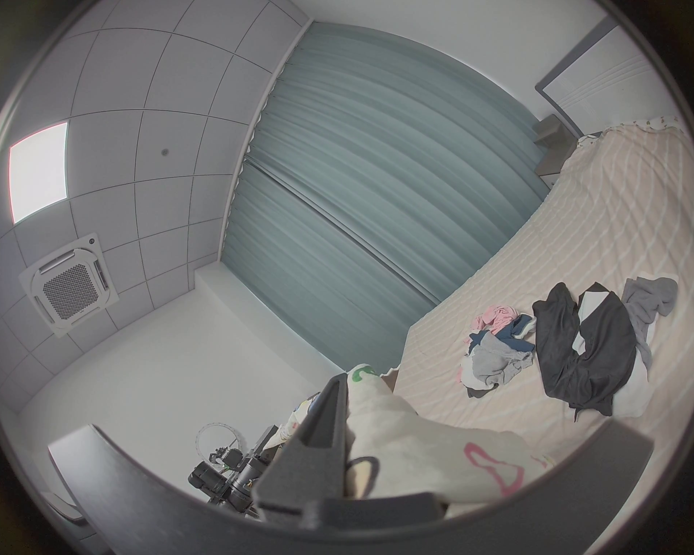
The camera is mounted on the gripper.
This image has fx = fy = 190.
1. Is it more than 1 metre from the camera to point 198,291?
Yes.
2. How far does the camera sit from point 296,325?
Close to 244.3 centimetres.
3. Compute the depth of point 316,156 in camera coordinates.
Around 151.1 centimetres.
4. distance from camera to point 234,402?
The depth is 175.8 centimetres.
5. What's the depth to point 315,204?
Looks like 168.2 centimetres.
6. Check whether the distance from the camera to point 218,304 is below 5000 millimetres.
Yes.
